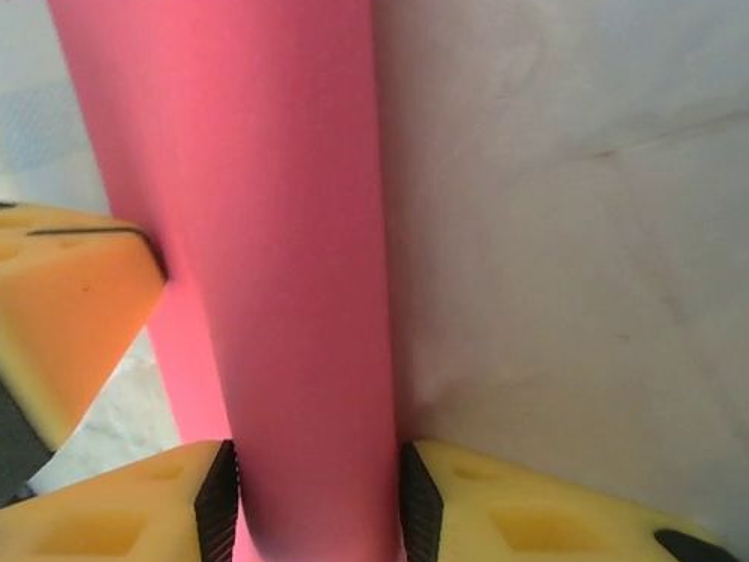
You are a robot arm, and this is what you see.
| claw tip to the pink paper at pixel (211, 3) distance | 3 inches |
